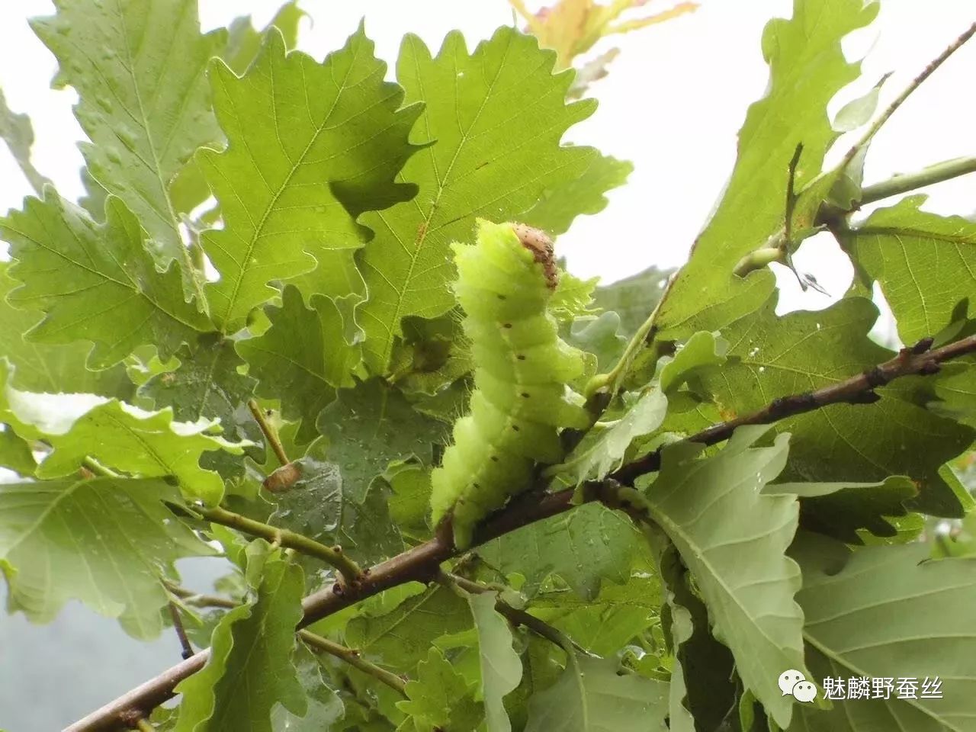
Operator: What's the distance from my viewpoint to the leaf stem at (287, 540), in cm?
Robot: 29.0 cm
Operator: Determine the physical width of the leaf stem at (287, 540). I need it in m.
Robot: 0.004 m
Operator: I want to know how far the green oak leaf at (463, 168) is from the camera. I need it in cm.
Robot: 29.1 cm
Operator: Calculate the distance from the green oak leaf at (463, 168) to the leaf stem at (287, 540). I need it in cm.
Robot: 9.2 cm
